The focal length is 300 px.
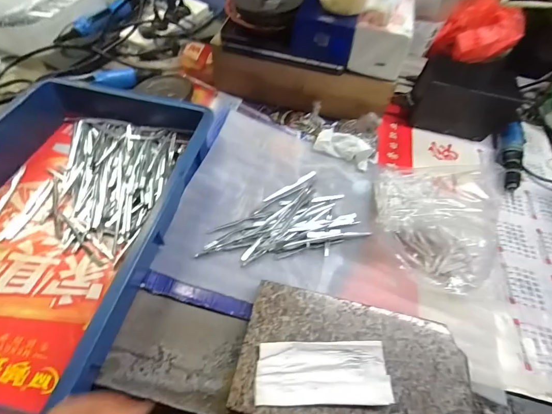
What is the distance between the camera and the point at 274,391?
0.298 m

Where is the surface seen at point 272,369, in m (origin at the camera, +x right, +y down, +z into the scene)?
(-0.003, 0.166, 0.307)

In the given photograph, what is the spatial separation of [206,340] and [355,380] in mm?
170

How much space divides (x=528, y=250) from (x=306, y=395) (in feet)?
1.386

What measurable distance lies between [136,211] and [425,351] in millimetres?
399

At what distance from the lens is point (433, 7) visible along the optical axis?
67.9 cm

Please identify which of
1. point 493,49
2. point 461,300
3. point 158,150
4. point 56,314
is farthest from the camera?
point 493,49

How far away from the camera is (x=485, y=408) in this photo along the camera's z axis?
0.331 m

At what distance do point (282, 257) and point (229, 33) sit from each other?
389mm

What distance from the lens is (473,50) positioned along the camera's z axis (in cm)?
71.9

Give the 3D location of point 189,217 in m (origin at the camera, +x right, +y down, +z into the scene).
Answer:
(-0.126, 0.014, 0.433)

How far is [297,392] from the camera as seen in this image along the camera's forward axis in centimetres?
29.9

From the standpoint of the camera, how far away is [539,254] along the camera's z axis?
461 mm

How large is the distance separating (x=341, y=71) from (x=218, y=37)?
22.6 cm

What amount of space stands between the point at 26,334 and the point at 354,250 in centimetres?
40.9

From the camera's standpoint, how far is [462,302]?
386mm

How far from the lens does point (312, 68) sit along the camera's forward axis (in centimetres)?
51.2

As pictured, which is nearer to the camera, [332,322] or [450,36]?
[332,322]

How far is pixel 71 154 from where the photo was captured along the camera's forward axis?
0.472m

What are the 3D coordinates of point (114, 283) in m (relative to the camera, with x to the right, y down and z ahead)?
(-0.162, 0.077, 0.301)

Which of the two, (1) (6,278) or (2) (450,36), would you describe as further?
(2) (450,36)

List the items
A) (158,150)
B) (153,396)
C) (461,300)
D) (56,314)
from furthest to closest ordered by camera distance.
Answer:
(158,150)
(461,300)
(56,314)
(153,396)

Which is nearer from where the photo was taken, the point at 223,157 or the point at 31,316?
the point at 31,316
